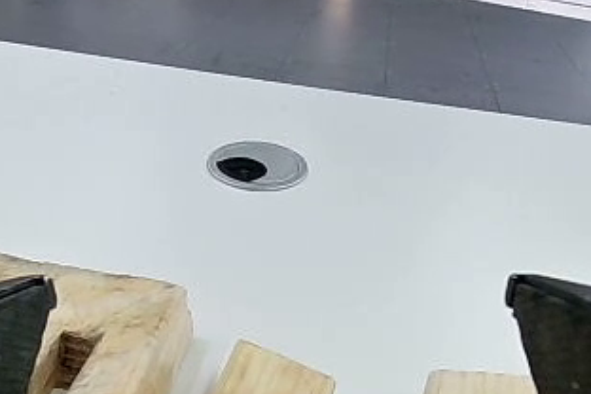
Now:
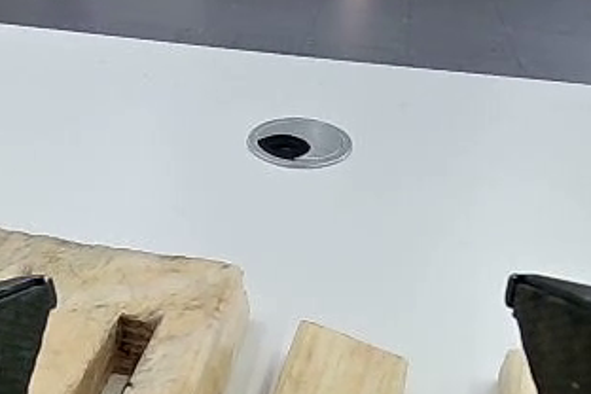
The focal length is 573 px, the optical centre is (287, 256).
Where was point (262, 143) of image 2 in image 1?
[220, 164]
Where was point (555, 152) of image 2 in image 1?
[500, 182]
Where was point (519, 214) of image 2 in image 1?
[460, 242]
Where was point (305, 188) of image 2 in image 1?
[257, 211]
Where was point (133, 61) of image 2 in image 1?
[101, 79]
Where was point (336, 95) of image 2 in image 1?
[296, 120]
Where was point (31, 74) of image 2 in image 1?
out of view
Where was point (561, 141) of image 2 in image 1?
[506, 172]
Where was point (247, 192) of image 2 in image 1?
[202, 212]
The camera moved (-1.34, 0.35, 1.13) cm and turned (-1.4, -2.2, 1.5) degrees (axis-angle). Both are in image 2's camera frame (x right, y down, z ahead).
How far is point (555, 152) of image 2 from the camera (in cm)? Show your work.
In image 1: (500, 182)
Lens distortion: small
Corrected for the turn = (500, 182) rotated by (1.4, 2.2, -1.5) degrees = (524, 161)
Disparity in x = 524 - 555 = -31 px
Pixels from centre = 524 - 287 = 237 px
Depth = (focal length * move right - pixels from centre * move ahead) / disparity = (573 * (-1.34) - 237 * 1.13) / (-31) = (-767.82 - 267.81) / (-31) = -1035.63 / (-31) = 33.4 cm
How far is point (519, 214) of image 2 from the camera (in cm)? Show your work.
In image 1: (460, 242)
Lens distortion: small
Corrected for the turn = (460, 242) rotated by (1.4, 2.2, -1.5) degrees = (484, 223)
Disparity in x = 484 - 519 = -35 px
Pixels from centre = 484 - 287 = 197 px
Depth = (focal length * move right - pixels from centre * move ahead) / disparity = (573 * (-1.34) - 197 * 1.13) / (-35) = (-767.82 - 222.61) / (-35) = -990.43 / (-35) = 28.3 cm
